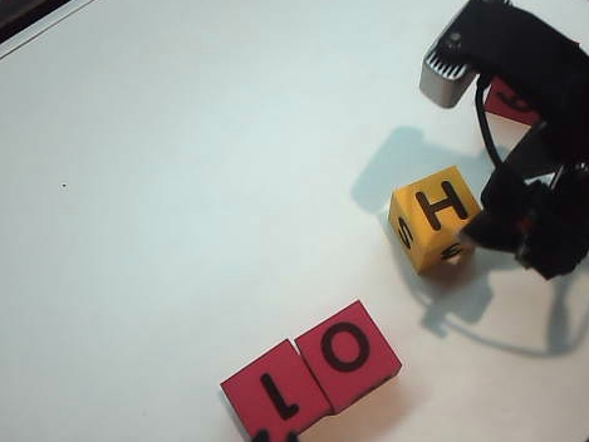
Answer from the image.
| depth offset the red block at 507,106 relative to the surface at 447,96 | 156 mm. |
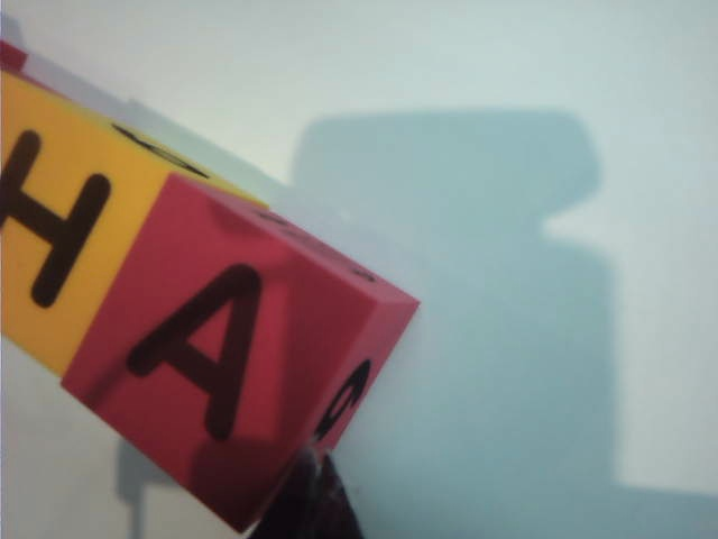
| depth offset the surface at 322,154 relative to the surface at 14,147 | 40 mm. |
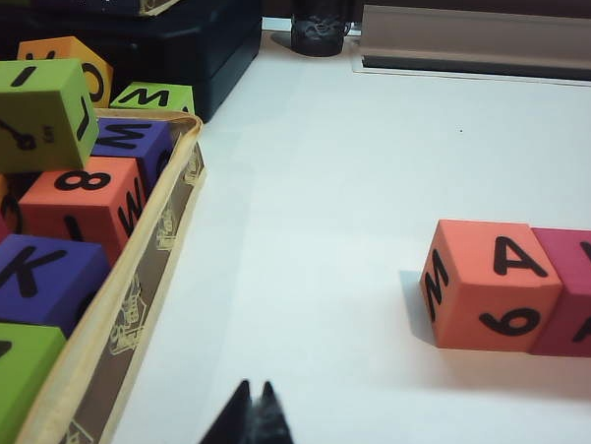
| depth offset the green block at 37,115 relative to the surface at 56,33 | -140 mm. |
